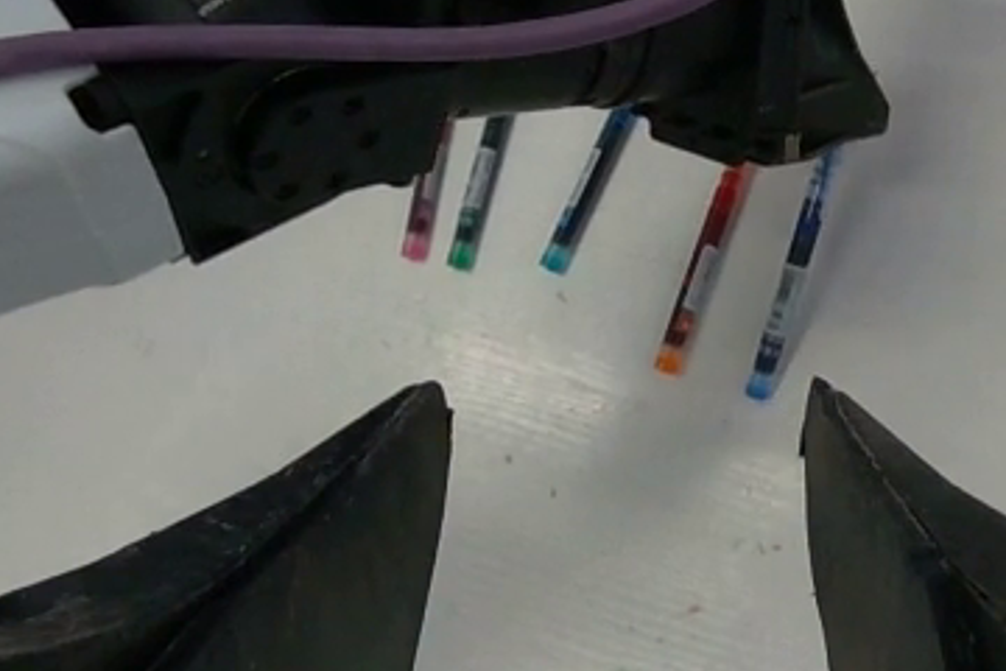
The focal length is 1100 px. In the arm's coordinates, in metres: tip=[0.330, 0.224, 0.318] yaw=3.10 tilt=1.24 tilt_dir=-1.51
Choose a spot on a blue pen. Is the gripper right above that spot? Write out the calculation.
Blue pen: pixel (778, 339)
Where the gripper would land: (864, 587)
Gap right in the image: about -0.030 m
Gap up in the image: about 0.100 m
Image right, in the arm's axes = (cos(yaw), sin(yaw)) = (cos(3.10), sin(3.10)) = (-0.999, 0.042)
Image up, in the arm's axes = (-sin(yaw), cos(yaw)) = (-0.042, -0.999)
Move = gap right * image right + gap up * image up = -0.030 * (-0.999, 0.042) + 0.100 * (-0.042, -0.999) = (0.026, -0.101) m
Goal = tip + move = (0.330, 0.224) + (0.026, -0.101) = (0.356, 0.123) m
Distance to move = sqrt(0.026^2 + (-0.101)^2) = 0.104 m
Lined up (within 0.02 m)? 0.104 >= 0.02, so no
